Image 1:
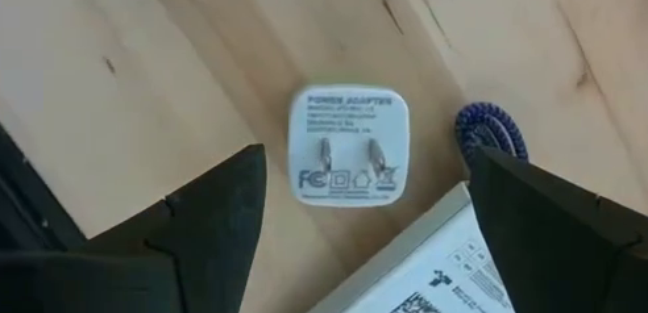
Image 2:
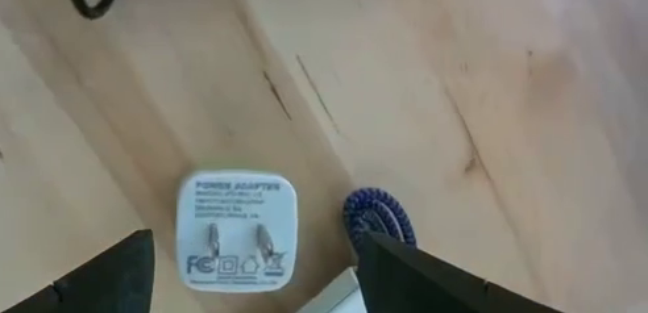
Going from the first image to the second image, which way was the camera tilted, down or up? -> up
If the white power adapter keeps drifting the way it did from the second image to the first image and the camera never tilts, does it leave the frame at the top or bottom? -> top
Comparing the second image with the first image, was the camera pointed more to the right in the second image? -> yes
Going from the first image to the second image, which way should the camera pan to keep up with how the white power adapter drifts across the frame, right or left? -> left
